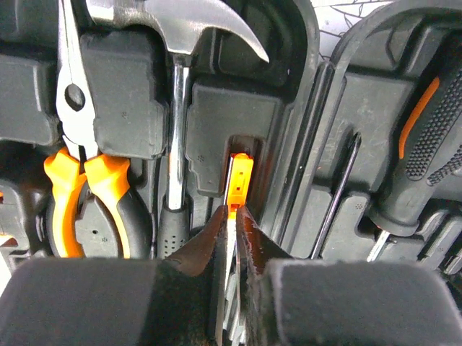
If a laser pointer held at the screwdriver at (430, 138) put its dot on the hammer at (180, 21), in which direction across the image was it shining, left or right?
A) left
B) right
A) left
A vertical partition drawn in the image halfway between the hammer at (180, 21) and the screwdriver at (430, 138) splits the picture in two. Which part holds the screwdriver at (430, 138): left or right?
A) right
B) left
A) right
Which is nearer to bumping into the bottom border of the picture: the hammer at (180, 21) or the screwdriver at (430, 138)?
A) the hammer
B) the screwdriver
B) the screwdriver
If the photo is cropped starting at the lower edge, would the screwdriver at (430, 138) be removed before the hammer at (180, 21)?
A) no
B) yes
B) yes
